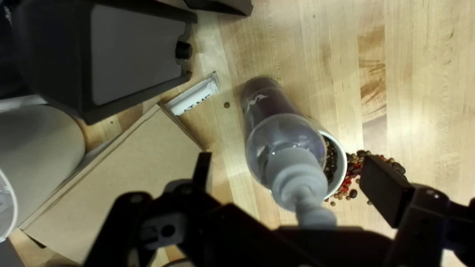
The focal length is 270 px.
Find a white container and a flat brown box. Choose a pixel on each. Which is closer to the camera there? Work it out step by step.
White container: at (36, 148), depth: about 23.2 cm
Flat brown box: at (122, 182), depth: about 29.6 cm
Comparison: 23.2 < 29.6
Answer: white container
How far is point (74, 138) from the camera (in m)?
0.286
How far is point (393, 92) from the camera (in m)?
0.289
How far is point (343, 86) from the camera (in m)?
0.289
